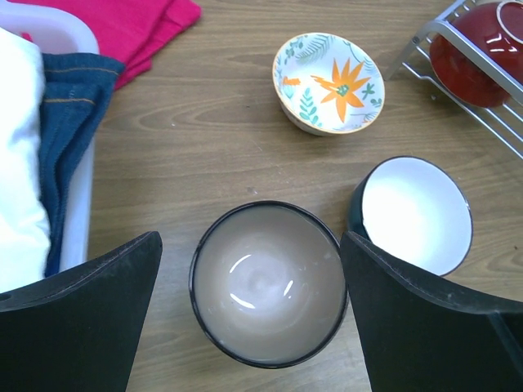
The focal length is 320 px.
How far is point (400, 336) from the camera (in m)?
0.087
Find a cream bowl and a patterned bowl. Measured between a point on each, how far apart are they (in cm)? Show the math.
Cream bowl: pixel (267, 287), depth ≈ 30.1 cm
Patterned bowl: pixel (329, 87), depth ≈ 36.9 cm
Gap in the image plane ≈ 22.5 cm
Depth gap = 36.9 - 30.1 = 6.8 cm
Distance = √(gap in the image plane² + depth gap²) = √(22.5² + 6.8²) = 23.5 cm
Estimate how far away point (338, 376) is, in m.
0.291
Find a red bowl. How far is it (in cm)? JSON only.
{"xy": [493, 24], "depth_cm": 31.8}
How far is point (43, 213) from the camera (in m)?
0.181
